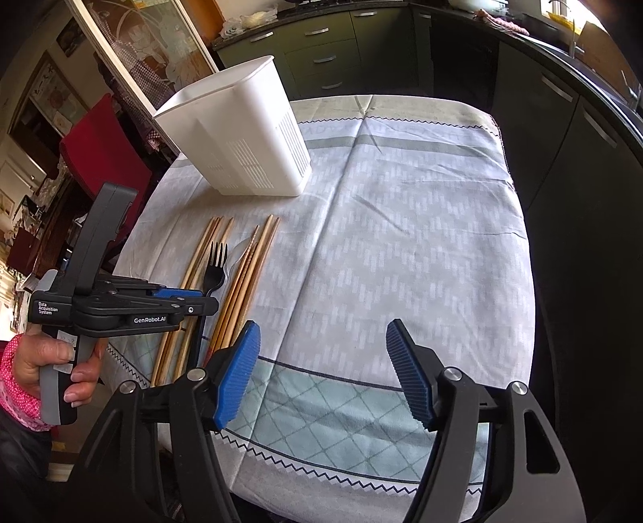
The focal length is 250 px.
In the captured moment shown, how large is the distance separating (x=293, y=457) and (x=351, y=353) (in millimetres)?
108

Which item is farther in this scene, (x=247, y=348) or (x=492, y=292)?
(x=492, y=292)

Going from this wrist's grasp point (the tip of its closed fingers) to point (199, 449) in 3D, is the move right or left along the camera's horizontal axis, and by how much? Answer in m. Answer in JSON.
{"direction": "left", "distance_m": 0.031}

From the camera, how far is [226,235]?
28.6 centimetres

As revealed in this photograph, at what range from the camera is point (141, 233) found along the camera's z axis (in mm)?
356

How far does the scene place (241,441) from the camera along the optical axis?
0.593 ft

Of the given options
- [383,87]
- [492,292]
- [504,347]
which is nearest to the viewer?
[504,347]

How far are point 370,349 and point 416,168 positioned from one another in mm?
205

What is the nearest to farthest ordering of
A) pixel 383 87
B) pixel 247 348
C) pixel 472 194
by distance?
pixel 247 348 < pixel 472 194 < pixel 383 87

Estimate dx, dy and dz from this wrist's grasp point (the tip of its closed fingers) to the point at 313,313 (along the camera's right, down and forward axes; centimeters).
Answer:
(-0.7, 0.6, 8.9)

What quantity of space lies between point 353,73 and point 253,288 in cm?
171.8

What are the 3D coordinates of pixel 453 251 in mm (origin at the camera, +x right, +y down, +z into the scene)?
(125, -13, 207)

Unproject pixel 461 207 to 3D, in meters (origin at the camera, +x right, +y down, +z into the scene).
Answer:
(0.149, -0.061, 0.223)

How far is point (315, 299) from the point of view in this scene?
22.3 cm

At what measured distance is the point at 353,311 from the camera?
210 mm

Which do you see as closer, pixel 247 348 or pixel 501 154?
pixel 247 348

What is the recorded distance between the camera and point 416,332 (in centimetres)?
18.8

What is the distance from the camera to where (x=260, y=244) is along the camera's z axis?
26.2 centimetres

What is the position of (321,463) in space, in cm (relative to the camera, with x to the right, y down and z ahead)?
(0.2, 16.5, 15.9)

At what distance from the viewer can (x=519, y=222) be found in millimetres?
197

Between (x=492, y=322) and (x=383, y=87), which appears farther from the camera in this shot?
(x=383, y=87)

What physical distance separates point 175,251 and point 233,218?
0.101m

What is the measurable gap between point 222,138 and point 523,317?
13.03 inches

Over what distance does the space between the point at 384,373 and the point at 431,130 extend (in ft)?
1.013

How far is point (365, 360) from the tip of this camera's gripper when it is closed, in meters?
0.082

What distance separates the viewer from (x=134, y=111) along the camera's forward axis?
74.9 cm

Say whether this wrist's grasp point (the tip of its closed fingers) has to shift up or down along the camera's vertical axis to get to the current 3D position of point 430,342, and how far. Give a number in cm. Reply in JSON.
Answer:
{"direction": "down", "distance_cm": 2.6}
